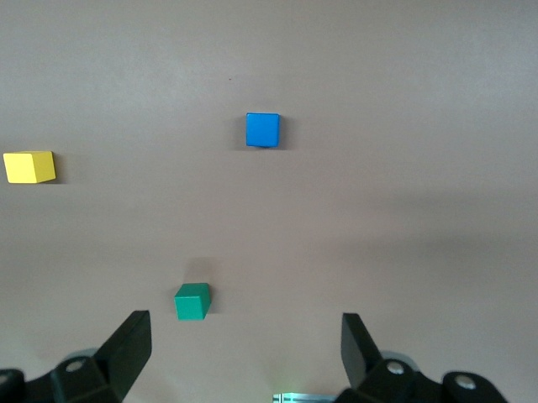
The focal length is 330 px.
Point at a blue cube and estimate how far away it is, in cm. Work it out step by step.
Position in the image: (262, 130)
Edges: (263, 112), (263, 148)
Apparent size = 148 − 112 = 36 px
True size ≈ 5.3 cm
Depth = focal length × true size ÷ apparent size = 330 × 5.3 ÷ 36 = 48.6 cm
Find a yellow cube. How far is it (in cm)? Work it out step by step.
Position in the image: (29, 166)
Edges: (29, 151), (31, 183)
Apparent size = √((31 − 29)² + (183 − 151)²) = 32 px
True size ≈ 5.2 cm
Depth = focal length × true size ÷ apparent size = 330 × 5.2 ÷ 32 = 53.6 cm
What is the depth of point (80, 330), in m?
0.664
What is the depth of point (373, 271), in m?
0.595
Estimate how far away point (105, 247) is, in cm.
61.5
